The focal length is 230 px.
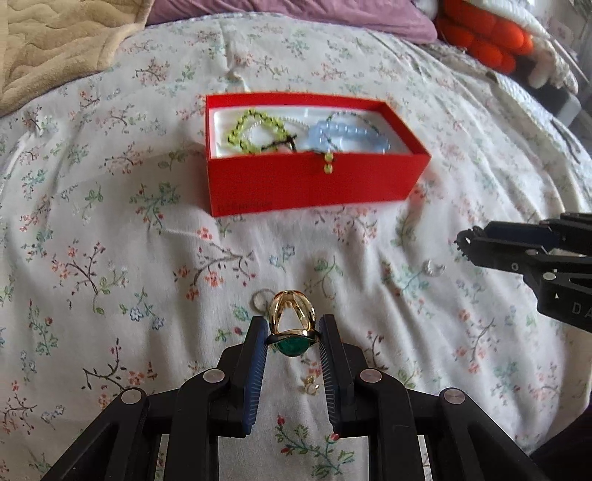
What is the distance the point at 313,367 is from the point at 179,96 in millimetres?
326

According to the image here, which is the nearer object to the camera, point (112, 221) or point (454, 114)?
point (112, 221)

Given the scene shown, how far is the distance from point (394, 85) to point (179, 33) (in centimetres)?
38.4

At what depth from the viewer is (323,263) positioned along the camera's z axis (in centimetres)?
19.7

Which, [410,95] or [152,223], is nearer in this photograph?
[152,223]

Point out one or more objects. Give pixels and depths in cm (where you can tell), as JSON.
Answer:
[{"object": "pale blue bead bracelet", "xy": [343, 134]}, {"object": "yellow-green bead bracelet", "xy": [255, 129]}, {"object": "green stone", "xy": [293, 346], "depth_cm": 11.0}, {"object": "red box", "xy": [310, 181], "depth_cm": 19.4}]

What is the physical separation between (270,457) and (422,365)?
0.378 ft

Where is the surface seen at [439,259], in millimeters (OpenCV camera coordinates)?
(126, 10, 216)

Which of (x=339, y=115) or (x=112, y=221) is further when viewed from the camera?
(x=339, y=115)

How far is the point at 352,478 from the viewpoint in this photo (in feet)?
0.384

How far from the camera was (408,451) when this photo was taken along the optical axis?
0.148 feet

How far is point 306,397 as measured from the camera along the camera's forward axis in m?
0.145

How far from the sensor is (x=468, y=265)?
216mm

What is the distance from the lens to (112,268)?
0.537 ft

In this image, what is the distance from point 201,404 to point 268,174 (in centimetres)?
14.8

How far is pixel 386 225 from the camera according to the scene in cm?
22.5

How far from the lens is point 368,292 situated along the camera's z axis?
0.189 metres

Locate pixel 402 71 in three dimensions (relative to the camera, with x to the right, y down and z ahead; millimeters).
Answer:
(195, -328, 397)
